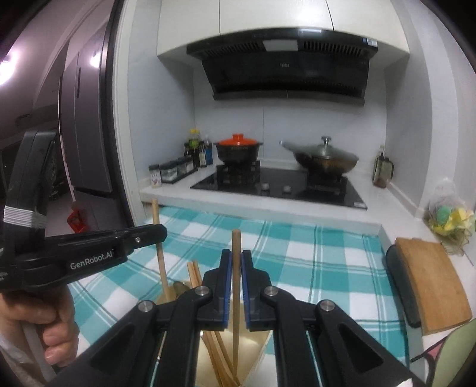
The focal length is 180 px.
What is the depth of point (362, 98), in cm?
66.1
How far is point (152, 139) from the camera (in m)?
0.824
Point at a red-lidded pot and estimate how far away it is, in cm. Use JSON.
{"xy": [238, 149], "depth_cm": 79.9}
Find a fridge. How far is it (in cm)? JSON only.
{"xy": [86, 136], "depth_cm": 74.9}
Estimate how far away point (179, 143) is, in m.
1.027
